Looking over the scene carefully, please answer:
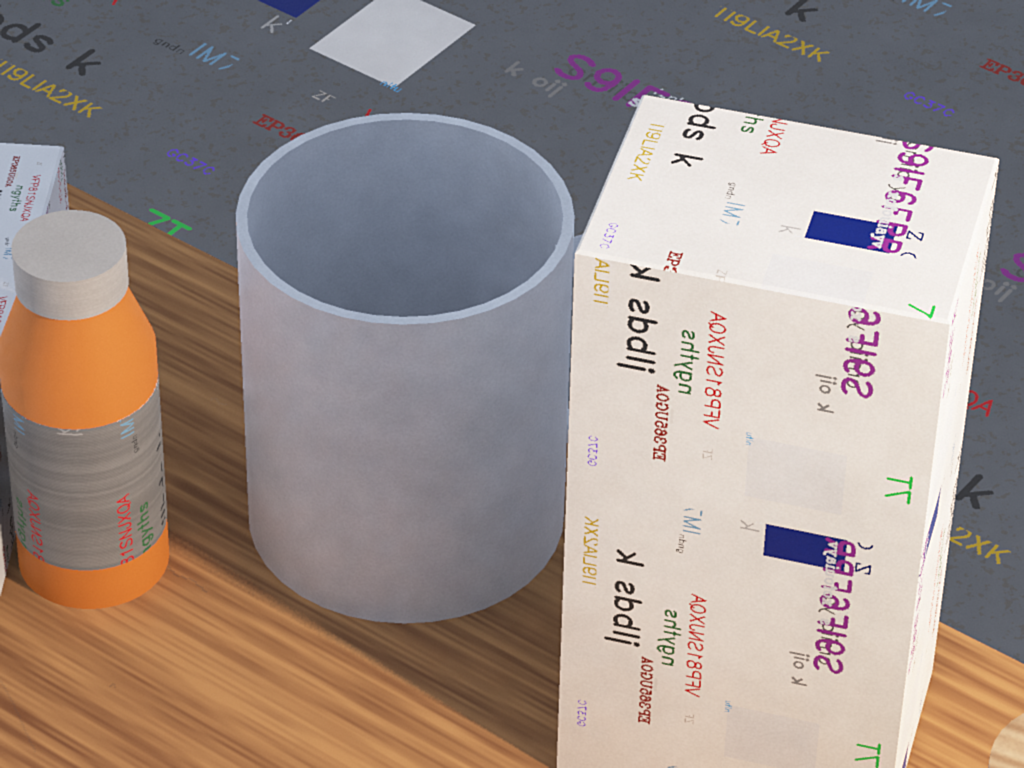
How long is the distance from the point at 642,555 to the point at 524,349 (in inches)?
3.16

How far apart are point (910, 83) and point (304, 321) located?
142.5 cm

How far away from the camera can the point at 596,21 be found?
238.2 centimetres

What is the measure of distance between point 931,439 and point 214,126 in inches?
57.60

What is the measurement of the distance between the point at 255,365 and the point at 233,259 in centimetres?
121.0

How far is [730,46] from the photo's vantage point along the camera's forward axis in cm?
236.3

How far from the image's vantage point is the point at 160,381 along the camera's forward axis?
109.3 cm

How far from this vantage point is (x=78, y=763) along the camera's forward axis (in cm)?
97.6

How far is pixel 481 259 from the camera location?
103.8 centimetres

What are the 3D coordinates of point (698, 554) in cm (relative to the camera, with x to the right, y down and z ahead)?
(4.6, 4.2, 91.1)

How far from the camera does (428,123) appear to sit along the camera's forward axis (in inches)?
39.87

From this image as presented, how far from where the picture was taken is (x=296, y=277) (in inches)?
40.60

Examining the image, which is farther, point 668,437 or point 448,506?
point 448,506

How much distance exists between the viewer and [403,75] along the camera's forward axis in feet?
7.66

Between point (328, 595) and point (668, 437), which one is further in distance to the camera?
point (328, 595)

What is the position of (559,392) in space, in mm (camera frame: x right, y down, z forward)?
(13, 2, 1001)

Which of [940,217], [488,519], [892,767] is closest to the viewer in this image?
[940,217]
